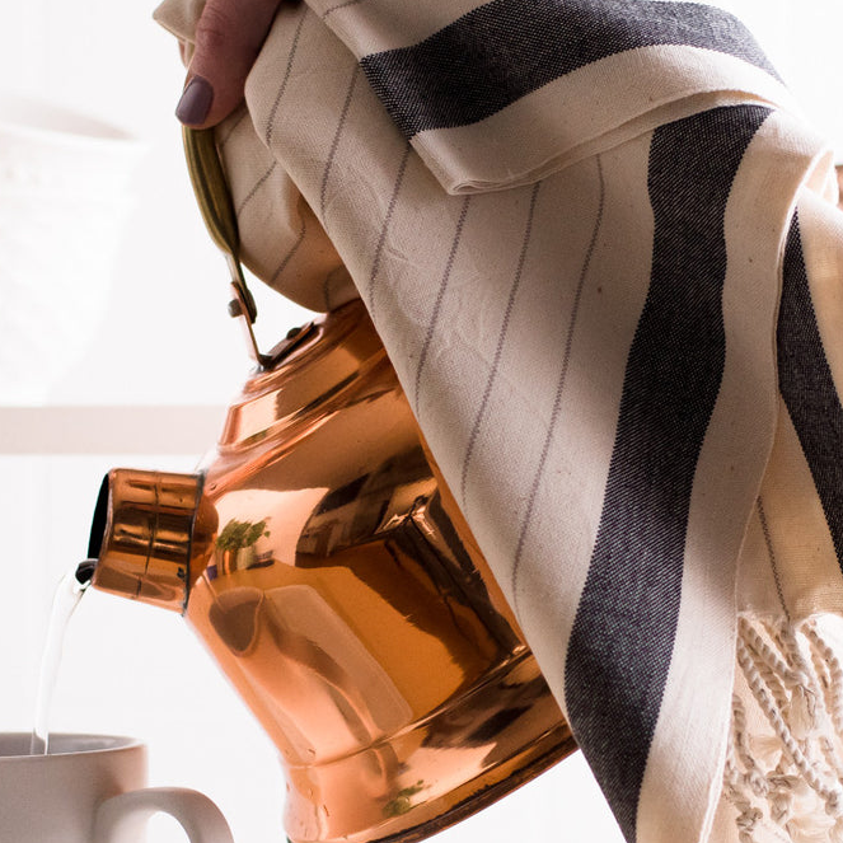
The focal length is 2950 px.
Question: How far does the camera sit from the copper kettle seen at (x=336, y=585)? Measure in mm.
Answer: Around 841 mm.

